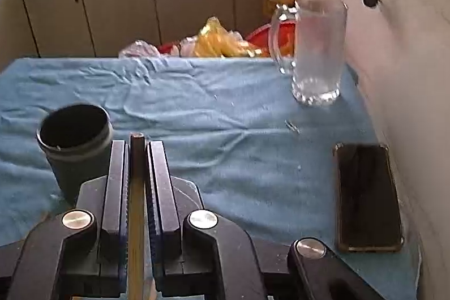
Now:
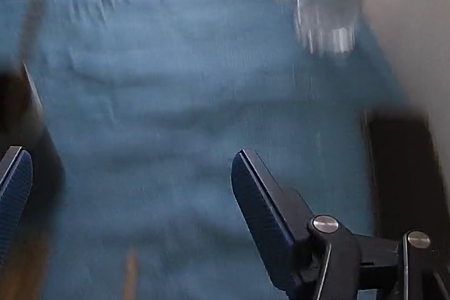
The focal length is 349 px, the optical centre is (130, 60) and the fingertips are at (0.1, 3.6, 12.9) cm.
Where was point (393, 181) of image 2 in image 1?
[352, 192]
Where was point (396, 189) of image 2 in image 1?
[354, 197]
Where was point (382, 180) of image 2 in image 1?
[343, 191]
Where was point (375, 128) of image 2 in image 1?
[341, 156]
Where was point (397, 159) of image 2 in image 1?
[357, 177]
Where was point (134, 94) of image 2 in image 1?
[169, 129]
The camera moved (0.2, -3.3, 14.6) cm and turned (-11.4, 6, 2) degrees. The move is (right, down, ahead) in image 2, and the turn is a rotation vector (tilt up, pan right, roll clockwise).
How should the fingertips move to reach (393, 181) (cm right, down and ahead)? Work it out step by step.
In image 1: (352, 192)
Lens distortion: too large to triangulate
Depth: about 21.5 cm
Right of the camera: about 21.9 cm
Down from the camera: about 10.0 cm
Offset = (right, down, depth) - fingertips = (21.9, 10.0, 21.5) - (0.1, 3.6, 12.9) = (21.8, 6.4, 8.6) cm
Is that point where the fingertips would close? no
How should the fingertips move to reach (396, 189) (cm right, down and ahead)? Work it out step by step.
In image 1: (354, 197)
Lens distortion: too large to triangulate
Depth: about 20.9 cm
Right of the camera: about 21.8 cm
Down from the camera: about 10.5 cm
Offset = (right, down, depth) - fingertips = (21.8, 10.5, 20.9) - (0.1, 3.6, 12.9) = (21.7, 6.9, 8.0) cm
Is that point where the fingertips would close? no
